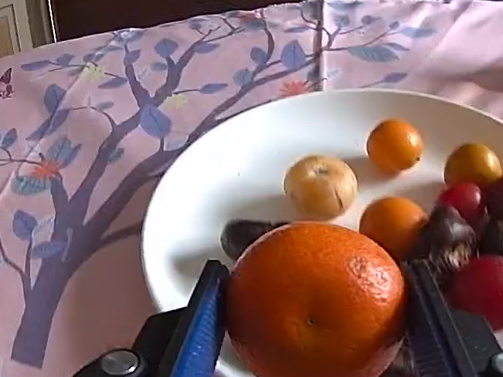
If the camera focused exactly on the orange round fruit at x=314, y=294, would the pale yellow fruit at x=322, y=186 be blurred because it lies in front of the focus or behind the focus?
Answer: behind the focus
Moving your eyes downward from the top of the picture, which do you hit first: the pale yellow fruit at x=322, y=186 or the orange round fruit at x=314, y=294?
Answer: the pale yellow fruit
